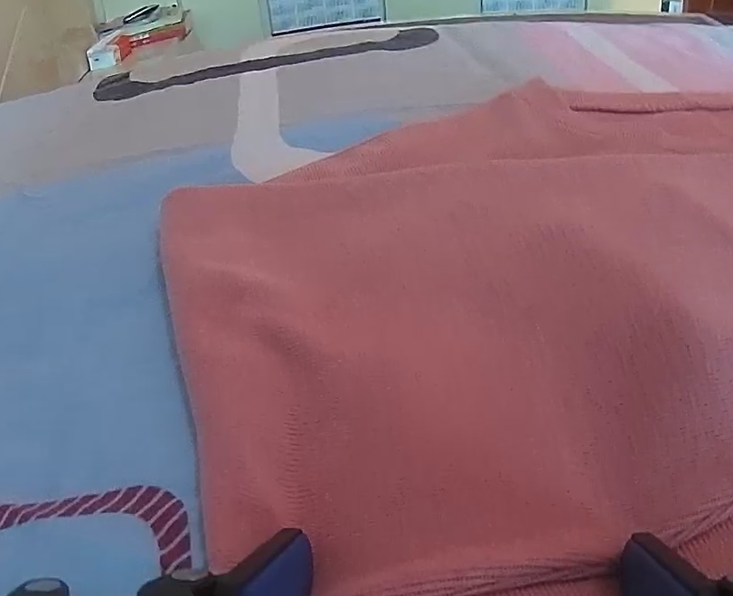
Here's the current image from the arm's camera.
[request] Okay, how far behind point (x=698, y=420) does point (x=511, y=101) sit? Measure in cm. Reply in plain English.
[reply] The depth of point (x=511, y=101) exceeds that of point (x=698, y=420) by 17.1 cm.
[request] I'd like the distance from the camera to point (x=629, y=144). Measure in cm. Reply in plain English.
[reply] The camera is separated from point (x=629, y=144) by 28.0 cm.
[request] Which is farther from the spot the photo was taken from, point (x=215, y=390) or point (x=69, y=42)? Reply in plain English.
[reply] Seen from the camera, of point (x=215, y=390) and point (x=69, y=42) the further one is point (x=69, y=42).
[request] Point (x=673, y=279) further away than point (x=180, y=146)?
[reply] no
[request] need distance point (x=180, y=146) to point (x=673, y=279)
Measure in cm. Reply in plain English.
[reply] The 3D distance between point (x=180, y=146) and point (x=673, y=279) comes to 24.6 cm.
